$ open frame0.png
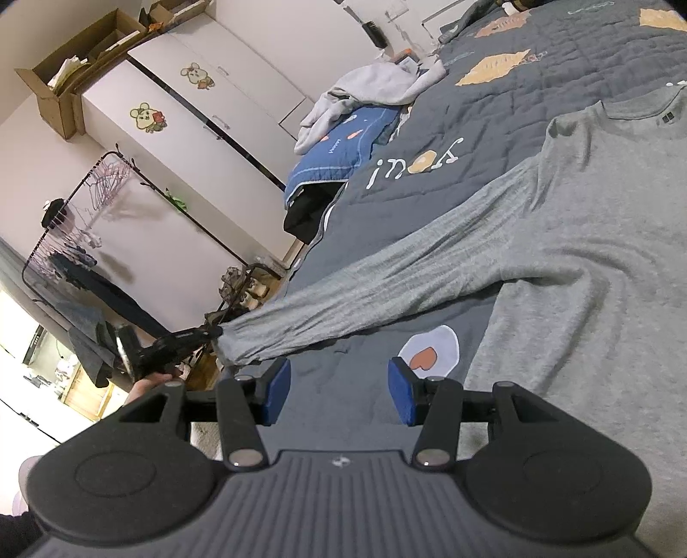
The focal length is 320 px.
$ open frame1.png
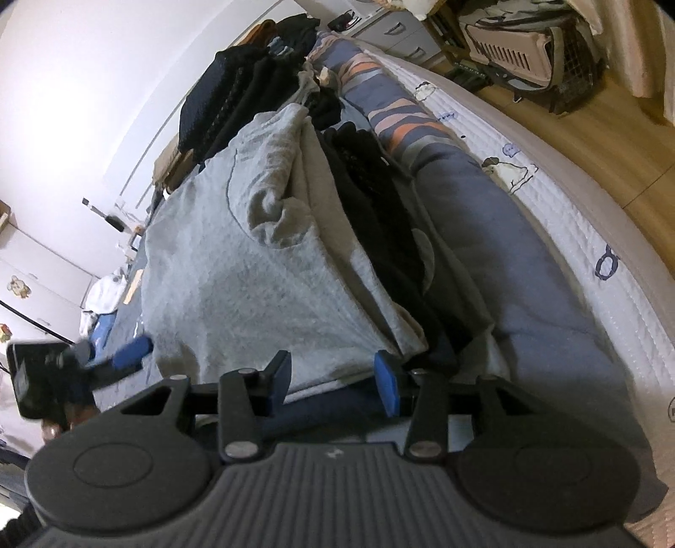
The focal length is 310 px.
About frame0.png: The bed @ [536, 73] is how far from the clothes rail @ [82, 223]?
approximately 2.35 m
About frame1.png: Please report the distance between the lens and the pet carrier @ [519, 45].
approximately 0.57 m
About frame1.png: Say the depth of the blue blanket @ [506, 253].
approximately 0.18 m
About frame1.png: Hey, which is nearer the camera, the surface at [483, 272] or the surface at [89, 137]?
the surface at [483, 272]
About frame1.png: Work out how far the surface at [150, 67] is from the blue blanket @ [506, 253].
approximately 2.02 m
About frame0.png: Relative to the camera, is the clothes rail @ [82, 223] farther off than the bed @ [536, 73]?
yes
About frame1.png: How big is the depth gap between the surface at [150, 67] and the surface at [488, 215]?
approximately 1.05 m
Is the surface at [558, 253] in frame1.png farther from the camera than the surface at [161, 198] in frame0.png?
no
